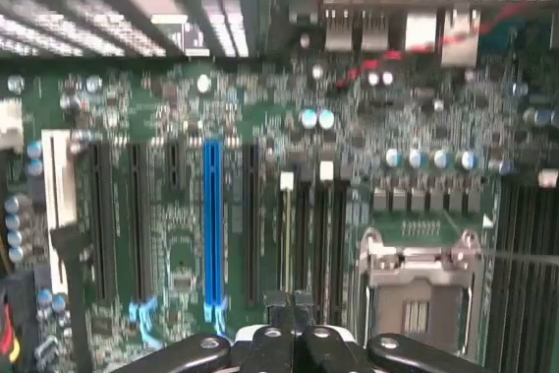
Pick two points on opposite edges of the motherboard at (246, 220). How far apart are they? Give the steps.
Real span ≈ 27.2 cm
Edges: (7, 225), (497, 215)
Span in pixels = sqrt((497 - 7)^2 + (225 - 215)^2) = 490 px
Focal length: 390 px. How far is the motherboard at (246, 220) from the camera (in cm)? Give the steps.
Distance from the camera = focal length * real span / span in pixels = 390 * 27.2 / 490 = 21.6 cm
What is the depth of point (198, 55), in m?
0.20
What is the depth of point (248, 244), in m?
0.21
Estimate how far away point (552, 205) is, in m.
0.22
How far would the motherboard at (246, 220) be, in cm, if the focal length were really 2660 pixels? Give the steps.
Distance from the camera = focal length * real span / span in pixels = 2660 * 27.2 / 490 = 147.7 cm
